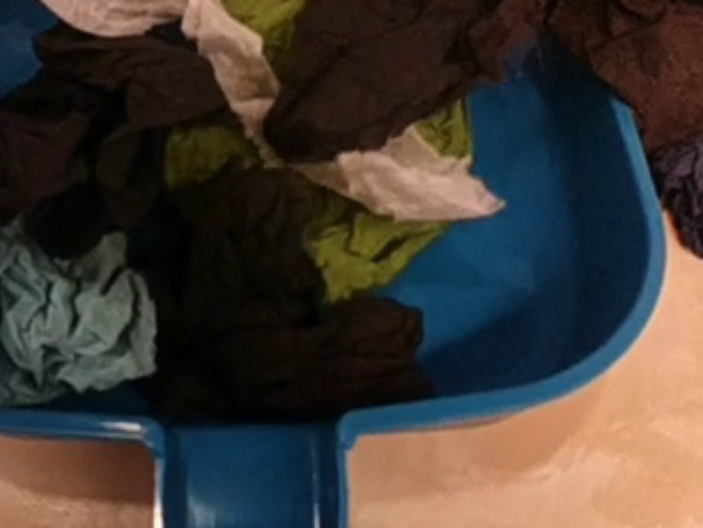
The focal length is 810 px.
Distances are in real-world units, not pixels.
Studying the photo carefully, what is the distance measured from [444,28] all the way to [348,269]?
0.035 m

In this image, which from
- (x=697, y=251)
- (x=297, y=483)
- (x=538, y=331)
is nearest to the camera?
(x=297, y=483)

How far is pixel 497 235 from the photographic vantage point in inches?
5.01

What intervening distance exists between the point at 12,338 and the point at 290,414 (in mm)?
35

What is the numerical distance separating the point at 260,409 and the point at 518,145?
0.211ft

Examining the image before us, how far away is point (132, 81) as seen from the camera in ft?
0.320

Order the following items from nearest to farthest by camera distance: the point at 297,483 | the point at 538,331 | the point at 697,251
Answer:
the point at 297,483, the point at 538,331, the point at 697,251

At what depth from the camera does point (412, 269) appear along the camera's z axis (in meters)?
0.123

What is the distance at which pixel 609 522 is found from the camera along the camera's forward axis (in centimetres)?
12.1

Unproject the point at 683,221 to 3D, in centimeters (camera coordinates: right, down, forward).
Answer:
(6.0, -0.8, 14.0)

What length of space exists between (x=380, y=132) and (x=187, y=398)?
0.042 metres

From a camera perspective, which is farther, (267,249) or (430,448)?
(430,448)

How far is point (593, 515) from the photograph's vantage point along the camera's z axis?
0.396ft

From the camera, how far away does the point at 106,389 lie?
101mm

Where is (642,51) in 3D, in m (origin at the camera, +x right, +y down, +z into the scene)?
(0.047, -0.034, 0.121)

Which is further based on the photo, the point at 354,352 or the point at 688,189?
the point at 688,189

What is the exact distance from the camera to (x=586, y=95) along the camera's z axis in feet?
0.413

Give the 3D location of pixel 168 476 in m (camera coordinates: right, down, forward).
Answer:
(-0.019, 0.023, 0.083)

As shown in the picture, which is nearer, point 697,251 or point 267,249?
point 267,249

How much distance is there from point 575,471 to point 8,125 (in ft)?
0.317

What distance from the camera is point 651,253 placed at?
10.5 cm

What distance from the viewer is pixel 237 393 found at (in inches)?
3.85

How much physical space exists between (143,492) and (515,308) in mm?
62
